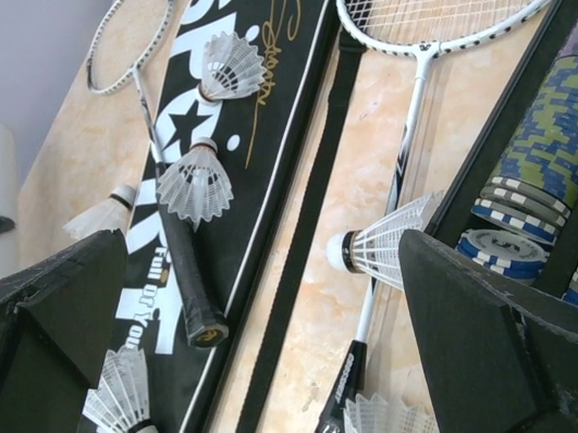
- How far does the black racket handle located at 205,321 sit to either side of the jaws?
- left 1.7 in
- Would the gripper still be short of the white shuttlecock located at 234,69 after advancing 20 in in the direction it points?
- no
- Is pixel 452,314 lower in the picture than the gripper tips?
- yes
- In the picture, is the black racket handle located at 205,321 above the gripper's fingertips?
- no
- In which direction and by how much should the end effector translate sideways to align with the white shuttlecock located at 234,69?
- left 1.1 in
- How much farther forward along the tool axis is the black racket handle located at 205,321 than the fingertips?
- 2.3 in
